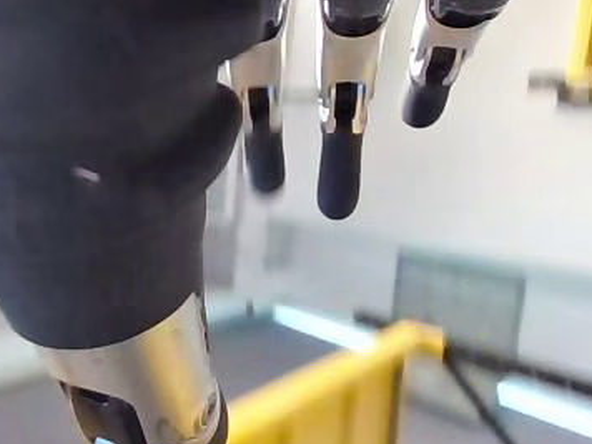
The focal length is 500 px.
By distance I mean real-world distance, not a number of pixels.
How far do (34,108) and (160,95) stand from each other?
0.011 m

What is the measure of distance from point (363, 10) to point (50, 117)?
0.299ft

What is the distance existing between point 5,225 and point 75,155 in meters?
0.012

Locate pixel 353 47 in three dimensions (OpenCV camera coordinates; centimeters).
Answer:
(1.7, -5.2, 15.4)

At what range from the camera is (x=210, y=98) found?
55 millimetres

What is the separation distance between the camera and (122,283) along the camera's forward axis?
0.194ft

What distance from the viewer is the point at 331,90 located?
162 millimetres

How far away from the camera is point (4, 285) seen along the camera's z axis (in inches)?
2.24

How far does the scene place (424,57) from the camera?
162 millimetres

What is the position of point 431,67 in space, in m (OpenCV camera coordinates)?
(0.043, -0.049, 0.165)

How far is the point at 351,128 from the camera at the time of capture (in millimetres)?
175

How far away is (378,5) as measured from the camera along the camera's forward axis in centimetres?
12.2

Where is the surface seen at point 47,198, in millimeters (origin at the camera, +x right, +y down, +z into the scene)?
(-24, -2, 48)

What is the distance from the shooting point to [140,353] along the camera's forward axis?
0.070 metres

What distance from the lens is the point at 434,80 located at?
0.566 ft
